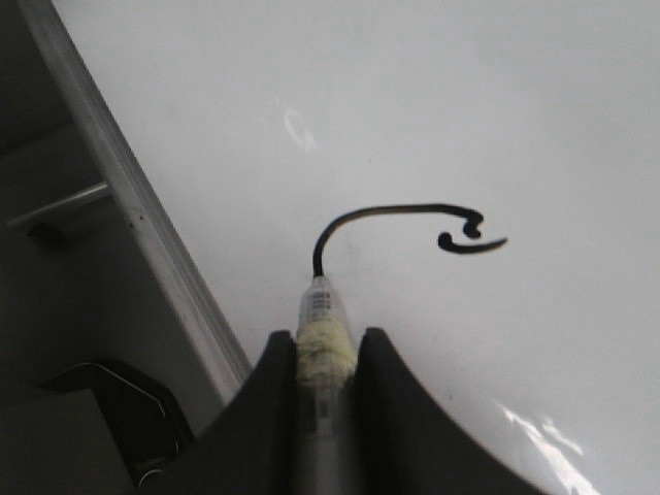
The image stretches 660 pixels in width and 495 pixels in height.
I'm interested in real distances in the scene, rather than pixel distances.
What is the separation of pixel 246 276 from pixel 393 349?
118mm

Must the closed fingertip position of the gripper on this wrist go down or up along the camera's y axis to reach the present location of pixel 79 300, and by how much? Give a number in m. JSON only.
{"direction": "down", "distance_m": 0.089}

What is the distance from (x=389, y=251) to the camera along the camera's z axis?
21.1 centimetres

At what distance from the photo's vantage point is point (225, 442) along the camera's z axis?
0.072 m

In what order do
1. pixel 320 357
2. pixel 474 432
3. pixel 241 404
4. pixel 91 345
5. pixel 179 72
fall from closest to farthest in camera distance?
1. pixel 241 404
2. pixel 320 357
3. pixel 474 432
4. pixel 179 72
5. pixel 91 345

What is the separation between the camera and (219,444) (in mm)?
71

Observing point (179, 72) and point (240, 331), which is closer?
point (240, 331)

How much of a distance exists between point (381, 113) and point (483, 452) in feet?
0.578

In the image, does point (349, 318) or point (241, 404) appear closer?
point (241, 404)

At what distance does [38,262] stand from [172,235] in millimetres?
901

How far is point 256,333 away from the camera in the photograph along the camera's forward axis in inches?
7.98

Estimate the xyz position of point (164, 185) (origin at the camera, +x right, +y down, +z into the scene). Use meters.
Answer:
(-0.073, -0.022, 0.219)

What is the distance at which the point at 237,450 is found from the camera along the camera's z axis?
0.070 m

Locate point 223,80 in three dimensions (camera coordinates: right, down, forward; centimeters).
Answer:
(-5.2, -7.3, 23.8)

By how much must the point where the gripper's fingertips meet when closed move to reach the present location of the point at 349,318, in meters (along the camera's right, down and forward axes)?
(0.005, 0.002, 0.089)

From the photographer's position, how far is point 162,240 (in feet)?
0.709

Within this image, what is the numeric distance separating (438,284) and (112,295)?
88.8cm

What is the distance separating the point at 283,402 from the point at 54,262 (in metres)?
1.032

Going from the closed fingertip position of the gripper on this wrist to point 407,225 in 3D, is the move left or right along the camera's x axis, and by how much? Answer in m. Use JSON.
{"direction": "right", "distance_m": 0.030}

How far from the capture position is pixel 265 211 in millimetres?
218

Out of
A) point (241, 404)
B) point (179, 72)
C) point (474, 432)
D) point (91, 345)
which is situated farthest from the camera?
point (91, 345)

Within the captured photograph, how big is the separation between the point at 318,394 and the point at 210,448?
0.030 meters

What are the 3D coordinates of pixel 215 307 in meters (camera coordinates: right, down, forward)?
(-0.048, 0.029, 0.205)

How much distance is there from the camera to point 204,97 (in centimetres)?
23.6

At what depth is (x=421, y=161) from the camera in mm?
218

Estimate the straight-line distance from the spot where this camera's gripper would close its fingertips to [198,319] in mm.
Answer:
104
